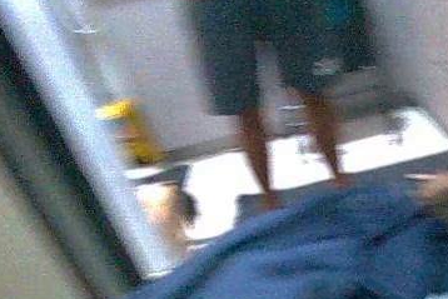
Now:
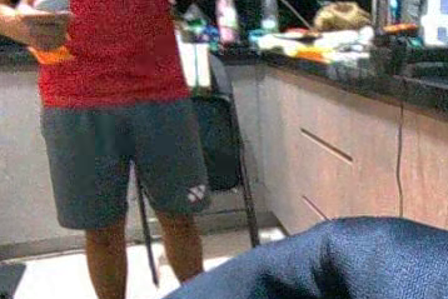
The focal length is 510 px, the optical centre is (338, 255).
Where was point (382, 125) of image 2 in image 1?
out of view
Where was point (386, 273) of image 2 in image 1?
moved
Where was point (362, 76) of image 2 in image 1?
out of view
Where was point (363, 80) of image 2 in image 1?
out of view
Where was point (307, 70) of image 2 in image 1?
out of view
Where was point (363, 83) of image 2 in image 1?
out of view
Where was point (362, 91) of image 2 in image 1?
out of view
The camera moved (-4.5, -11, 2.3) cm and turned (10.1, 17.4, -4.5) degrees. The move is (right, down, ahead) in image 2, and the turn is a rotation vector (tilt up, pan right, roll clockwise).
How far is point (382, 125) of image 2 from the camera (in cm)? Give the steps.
In image 1: out of view, so can't triangulate
Estimated depth ≈ 101.2 cm
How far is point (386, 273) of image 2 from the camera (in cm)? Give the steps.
In image 1: it moved, so can't triangulate
Estimated depth ≈ 8.0 cm
